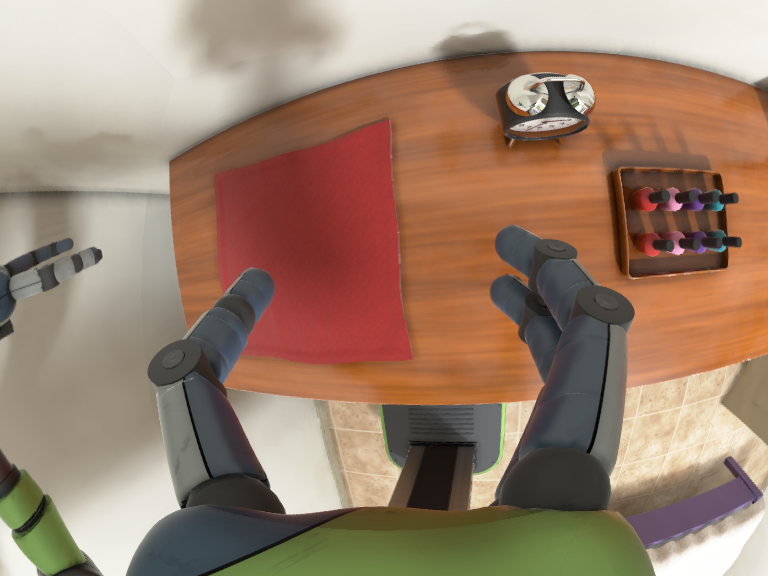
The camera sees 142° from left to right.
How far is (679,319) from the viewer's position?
0.961 ft

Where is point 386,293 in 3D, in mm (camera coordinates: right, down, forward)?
(3, 7, 407)

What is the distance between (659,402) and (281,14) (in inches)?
72.47

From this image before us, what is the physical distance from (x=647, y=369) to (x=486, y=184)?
0.35 metres

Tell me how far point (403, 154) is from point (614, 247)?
0.984ft

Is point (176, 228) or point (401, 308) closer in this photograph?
point (401, 308)

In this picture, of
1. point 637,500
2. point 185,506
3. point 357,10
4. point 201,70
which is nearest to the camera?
point 185,506

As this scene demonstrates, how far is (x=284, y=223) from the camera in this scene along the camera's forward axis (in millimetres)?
435

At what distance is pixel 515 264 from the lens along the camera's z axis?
4.24 inches

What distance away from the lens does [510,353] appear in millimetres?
376

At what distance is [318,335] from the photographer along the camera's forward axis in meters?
0.45

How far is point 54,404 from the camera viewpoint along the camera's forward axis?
355 mm

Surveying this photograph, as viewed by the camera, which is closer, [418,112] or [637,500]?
[418,112]

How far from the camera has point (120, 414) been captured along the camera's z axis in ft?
1.72

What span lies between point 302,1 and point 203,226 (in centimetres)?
41.9

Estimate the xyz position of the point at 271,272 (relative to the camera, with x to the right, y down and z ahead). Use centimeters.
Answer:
(-17.4, -2.4, 45.5)

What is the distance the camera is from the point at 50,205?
0.38 meters

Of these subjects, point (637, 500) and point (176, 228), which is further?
point (637, 500)

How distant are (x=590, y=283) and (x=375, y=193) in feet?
1.14

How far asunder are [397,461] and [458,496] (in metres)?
0.41

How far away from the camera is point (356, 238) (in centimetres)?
40.7

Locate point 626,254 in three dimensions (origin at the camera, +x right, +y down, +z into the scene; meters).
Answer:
(0.297, -0.041, 0.295)

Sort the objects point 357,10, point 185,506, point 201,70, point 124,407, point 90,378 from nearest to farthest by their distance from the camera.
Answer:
point 185,506, point 357,10, point 201,70, point 90,378, point 124,407
